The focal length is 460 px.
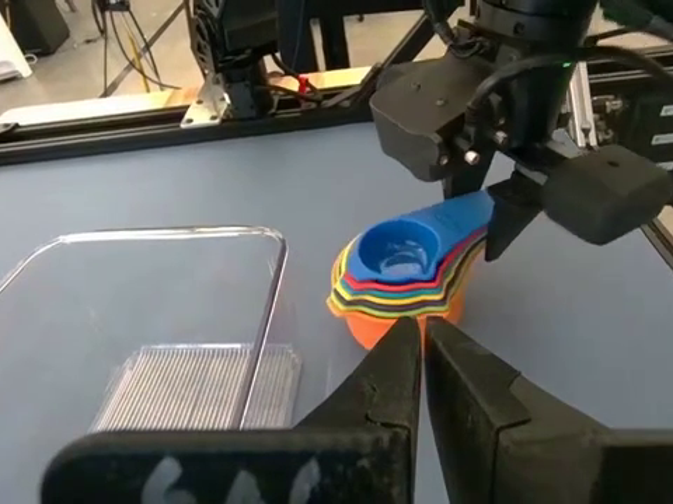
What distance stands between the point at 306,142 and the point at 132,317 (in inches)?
11.83

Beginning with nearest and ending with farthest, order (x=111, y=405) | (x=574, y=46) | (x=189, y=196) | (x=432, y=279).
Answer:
1. (x=574, y=46)
2. (x=432, y=279)
3. (x=111, y=405)
4. (x=189, y=196)

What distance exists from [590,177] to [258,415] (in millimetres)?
227

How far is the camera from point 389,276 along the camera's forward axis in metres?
0.282

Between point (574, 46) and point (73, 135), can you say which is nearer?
point (574, 46)

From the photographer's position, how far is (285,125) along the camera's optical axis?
55.6 cm

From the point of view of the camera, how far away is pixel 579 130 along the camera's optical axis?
45.1cm

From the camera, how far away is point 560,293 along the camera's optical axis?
31.7 centimetres

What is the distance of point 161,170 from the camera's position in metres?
0.534

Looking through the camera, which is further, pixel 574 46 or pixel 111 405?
pixel 111 405

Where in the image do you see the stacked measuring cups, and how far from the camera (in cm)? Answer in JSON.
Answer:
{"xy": [397, 280], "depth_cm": 27.9}

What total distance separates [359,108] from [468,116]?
0.361m

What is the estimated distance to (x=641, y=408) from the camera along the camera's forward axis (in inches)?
9.65

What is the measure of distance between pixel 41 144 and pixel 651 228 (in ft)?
2.216

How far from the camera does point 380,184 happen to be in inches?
17.80

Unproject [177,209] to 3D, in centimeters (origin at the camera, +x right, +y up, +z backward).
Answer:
(-15.7, 4.2, -46.8)

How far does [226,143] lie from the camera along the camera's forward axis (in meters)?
0.560

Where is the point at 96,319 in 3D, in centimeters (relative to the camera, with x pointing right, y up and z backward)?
(-15.0, -4.3, -30.0)
